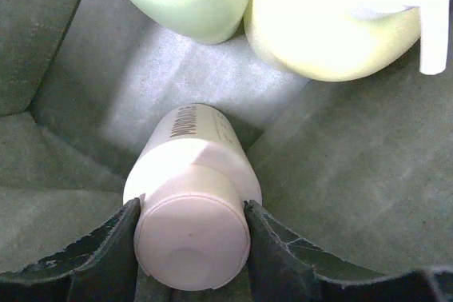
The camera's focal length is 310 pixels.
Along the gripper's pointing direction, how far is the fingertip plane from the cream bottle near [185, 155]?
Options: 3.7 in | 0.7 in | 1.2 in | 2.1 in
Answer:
0.7 in
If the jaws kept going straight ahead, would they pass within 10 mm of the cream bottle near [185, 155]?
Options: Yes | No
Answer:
No
